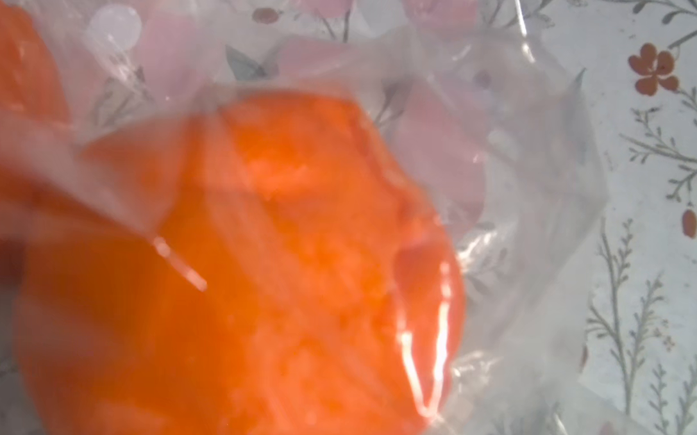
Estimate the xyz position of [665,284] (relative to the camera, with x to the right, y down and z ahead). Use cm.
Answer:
(9.4, 2.1, 15.5)

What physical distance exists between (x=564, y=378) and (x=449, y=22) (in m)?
0.11

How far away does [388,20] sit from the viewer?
152mm

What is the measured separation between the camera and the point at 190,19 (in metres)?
0.13

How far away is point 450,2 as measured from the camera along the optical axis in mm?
161

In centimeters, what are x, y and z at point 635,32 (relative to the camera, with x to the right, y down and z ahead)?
(9.5, -5.8, 18.1)

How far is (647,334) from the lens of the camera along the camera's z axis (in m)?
0.15

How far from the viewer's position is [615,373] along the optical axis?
5.51 inches

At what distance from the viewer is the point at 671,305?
0.15m

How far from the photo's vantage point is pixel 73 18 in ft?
0.38

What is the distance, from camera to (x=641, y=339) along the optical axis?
5.75 inches

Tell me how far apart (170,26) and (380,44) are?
6.5 centimetres

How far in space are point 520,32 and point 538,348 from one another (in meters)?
0.10

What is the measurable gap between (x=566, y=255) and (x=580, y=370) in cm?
3.2

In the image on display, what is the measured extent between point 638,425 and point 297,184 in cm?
12.6

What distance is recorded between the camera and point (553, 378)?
0.437 ft

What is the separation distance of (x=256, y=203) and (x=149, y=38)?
84 mm

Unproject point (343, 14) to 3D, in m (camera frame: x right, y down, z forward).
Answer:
(-0.003, -0.059, 0.147)
